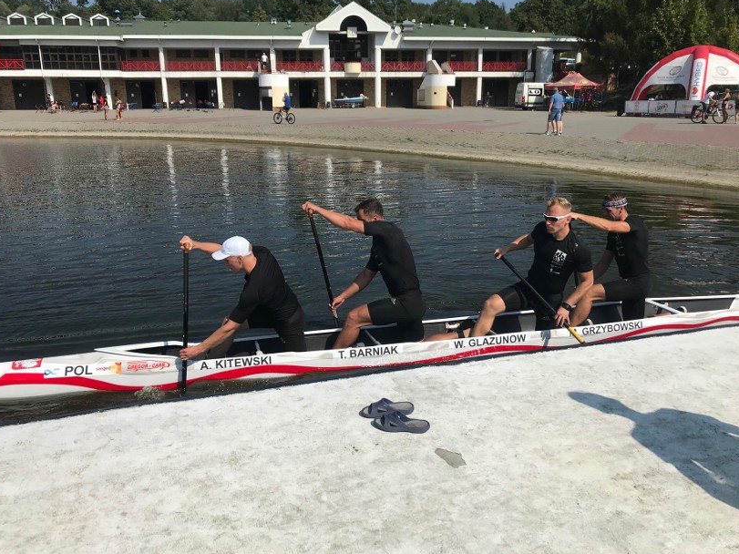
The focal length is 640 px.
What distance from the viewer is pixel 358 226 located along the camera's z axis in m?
7.64

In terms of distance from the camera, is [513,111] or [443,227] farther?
[513,111]

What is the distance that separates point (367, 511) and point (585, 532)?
5.10 feet

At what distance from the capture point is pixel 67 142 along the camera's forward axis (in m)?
38.4

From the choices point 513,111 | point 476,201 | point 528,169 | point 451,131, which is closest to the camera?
point 476,201

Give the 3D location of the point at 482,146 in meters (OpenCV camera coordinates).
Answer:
(5.39, -6.23, 30.53)

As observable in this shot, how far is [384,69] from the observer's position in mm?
59683

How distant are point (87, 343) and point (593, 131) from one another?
2949 centimetres

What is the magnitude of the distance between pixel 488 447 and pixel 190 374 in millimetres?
3848

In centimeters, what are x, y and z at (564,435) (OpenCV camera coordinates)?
(177, 144, 583)

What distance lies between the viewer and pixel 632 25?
166 ft

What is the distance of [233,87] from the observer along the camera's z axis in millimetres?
60445

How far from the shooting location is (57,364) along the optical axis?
7490mm

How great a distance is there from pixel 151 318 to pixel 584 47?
5566cm

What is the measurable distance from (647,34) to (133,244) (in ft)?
156

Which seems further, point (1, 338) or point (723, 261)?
point (723, 261)

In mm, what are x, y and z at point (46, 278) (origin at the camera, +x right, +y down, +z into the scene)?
(-6105, 26, 12054)

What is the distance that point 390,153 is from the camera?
31.7m

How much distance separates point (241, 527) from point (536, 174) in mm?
22586

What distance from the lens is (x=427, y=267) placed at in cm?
1313

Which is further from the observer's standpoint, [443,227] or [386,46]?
[386,46]

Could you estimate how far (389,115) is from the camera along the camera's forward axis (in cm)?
4821

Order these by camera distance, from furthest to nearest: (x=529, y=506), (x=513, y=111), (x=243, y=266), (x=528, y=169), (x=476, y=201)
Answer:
(x=513, y=111)
(x=528, y=169)
(x=476, y=201)
(x=243, y=266)
(x=529, y=506)
